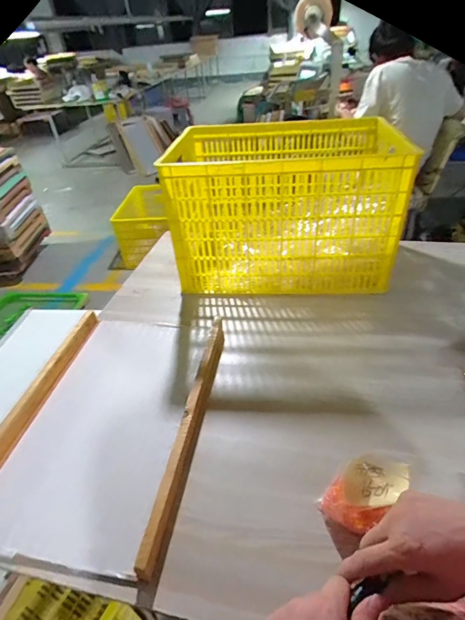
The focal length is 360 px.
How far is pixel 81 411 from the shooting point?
795 millimetres

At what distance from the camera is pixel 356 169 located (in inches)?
33.46

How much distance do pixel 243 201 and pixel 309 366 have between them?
0.43 metres

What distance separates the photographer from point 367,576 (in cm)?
31.7

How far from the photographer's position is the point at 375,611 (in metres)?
0.29

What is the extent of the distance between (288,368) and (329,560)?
388 millimetres

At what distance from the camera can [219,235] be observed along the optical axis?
3.175ft

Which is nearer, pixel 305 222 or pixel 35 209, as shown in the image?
pixel 305 222

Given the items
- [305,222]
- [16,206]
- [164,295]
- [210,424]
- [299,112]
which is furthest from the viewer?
[16,206]

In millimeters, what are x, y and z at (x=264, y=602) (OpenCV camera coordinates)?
(46, 414, 515)

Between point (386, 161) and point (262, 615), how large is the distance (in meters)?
0.89

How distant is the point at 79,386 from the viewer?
84.2 cm

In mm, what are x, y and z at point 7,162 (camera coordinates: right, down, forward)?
(-1299, -850, 2100)

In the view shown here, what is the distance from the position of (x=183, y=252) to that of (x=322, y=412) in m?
0.56

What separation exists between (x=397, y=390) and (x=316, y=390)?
0.576 ft

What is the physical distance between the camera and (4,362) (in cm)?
116.0

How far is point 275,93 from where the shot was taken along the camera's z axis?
1631mm

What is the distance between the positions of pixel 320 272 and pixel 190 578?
77.1 cm

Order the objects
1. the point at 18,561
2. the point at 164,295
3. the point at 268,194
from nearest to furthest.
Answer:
the point at 18,561, the point at 268,194, the point at 164,295

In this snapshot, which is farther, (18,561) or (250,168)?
(250,168)

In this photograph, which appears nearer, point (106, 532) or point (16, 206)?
point (106, 532)

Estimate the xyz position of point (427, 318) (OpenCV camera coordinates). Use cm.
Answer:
(52.2, 2.2, 97.5)

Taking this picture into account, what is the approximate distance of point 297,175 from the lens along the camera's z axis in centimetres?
87.2
